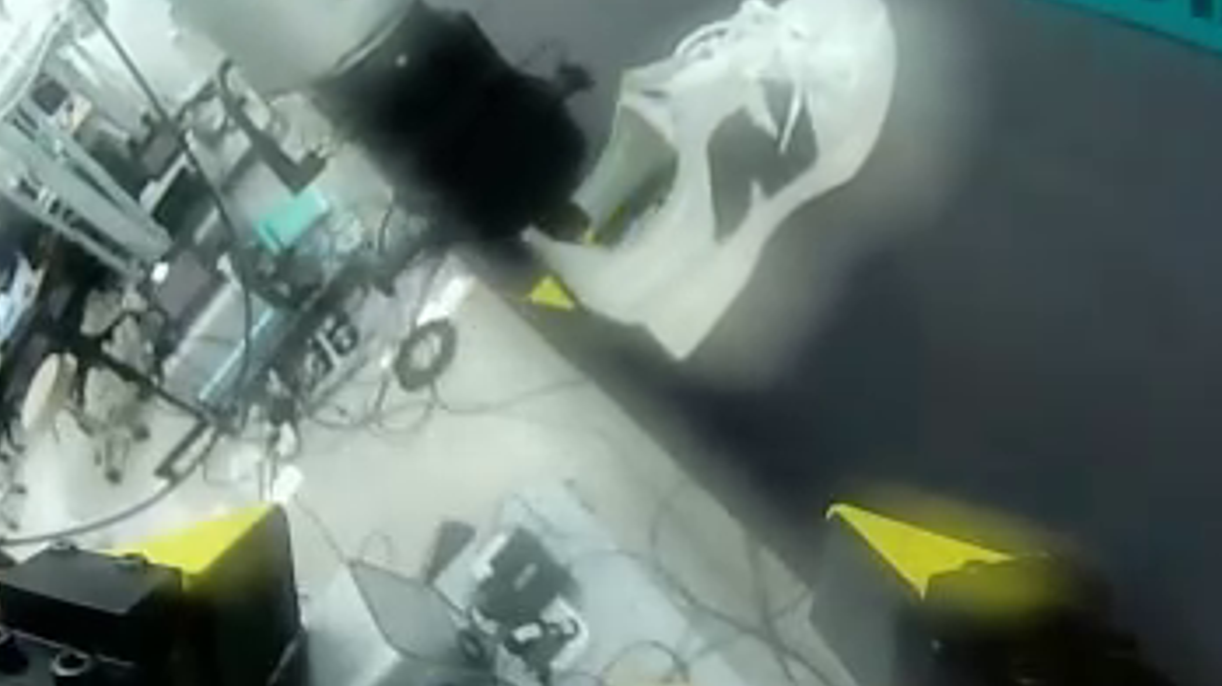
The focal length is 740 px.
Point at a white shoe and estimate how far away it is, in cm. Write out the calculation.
Pixel: (740, 127)
Opposite edges: (643, 68), (795, 208)
Span in pixels = √((795 − 643)² + (208 − 68)²) = 207 px
True span ≈ 12.0 cm
Distance from the camera = focal length × true span / span in pixels = 740 × 12.0 / 207 = 42.9 cm
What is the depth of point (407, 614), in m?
1.078
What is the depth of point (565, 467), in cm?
138.3
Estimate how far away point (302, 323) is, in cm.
212.5
